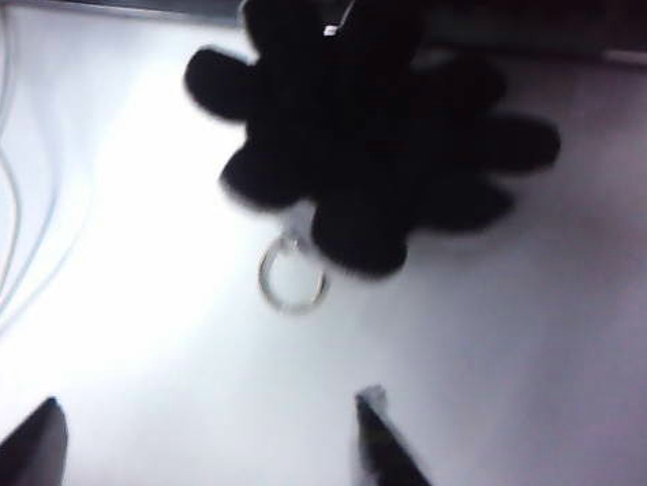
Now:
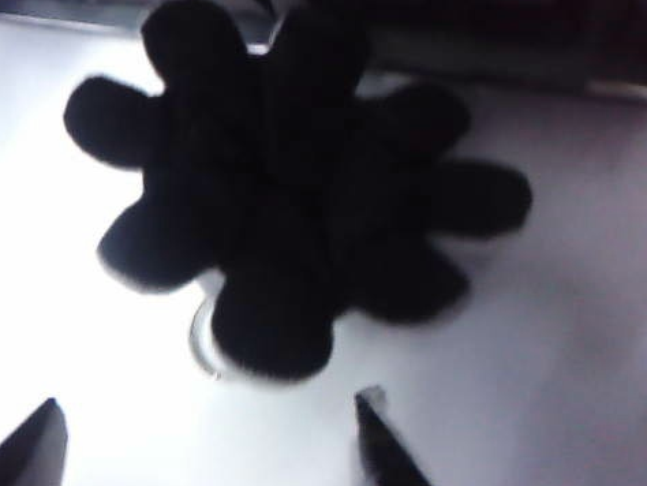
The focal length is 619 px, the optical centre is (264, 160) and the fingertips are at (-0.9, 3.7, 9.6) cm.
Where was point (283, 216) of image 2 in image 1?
[360, 158]
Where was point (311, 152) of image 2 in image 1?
[380, 109]
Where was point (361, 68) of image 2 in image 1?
[417, 44]
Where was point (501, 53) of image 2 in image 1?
[536, 28]
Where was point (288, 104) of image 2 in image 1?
[360, 71]
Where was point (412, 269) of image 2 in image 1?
[469, 194]
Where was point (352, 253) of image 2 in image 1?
[418, 185]
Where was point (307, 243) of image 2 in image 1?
[381, 178]
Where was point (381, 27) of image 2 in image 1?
[435, 10]
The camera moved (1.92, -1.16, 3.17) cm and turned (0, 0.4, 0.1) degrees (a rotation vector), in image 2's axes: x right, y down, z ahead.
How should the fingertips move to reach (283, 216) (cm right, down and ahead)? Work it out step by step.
Match in image 1: (360, 158)
Lens distortion: small
Without the rotation = (360, 158) rotated by (0, -0.4, -0.1) degrees = (356, 158)
Disparity in x = 356 - 283 = 73 px
Pixels from centre = 356 - 264 = 92 px
Depth = (focal length * move right - pixels from centre * move ahead) / disparity = (619 * 1.92 - 92 * 3.17) / 73 = (1188.48 - 291.64) / 73 = 896.84 / 73 = 12.3 cm
Right of the camera = (x - centre x) * depth / focal length = (283 - 264) * 12.3 / 619 = 0.4 cm
Down from the camera = (y - centre y) * depth / focal length = (216 - 160) * 12.3 / 619 = 1.1 cm
Offset = (right, down, depth) - fingertips = (0.4, 1.1, 12.3) - (-0.9, 3.7, 9.6) = (1.3, -2.6, 2.7) cm
Is that point where the fingertips would close? no
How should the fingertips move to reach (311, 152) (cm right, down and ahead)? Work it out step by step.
Match in image 1: (380, 109)
Lens distortion: small
Without the rotation = (380, 109) rotated by (0, -0.4, -0.1) degrees = (375, 109)
Disparity in x = 375 - 311 = 64 px
Pixels from centre = 375 - 264 = 111 px
Depth = (focal length * move right - pixels from centre * move ahead) / disparity = (619 * 1.92 - 111 * 3.17) / 64 = (1188.48 - 351.87) / 64 = 836.61 / 64 = 13.1 cm
Right of the camera = (x - centre x) * depth / focal length = (311 - 264) * 13.1 / 619 = 1.0 cm
Down from the camera = (y - centre y) * depth / focal length = (152 - 160) * 13.1 / 619 = -0.2 cm
Offset = (right, down, depth) - fingertips = (1.0, -0.2, 13.1) - (-0.9, 3.7, 9.6) = (1.9, -3.9, 3.5) cm
Is that point where the fingertips would close? no
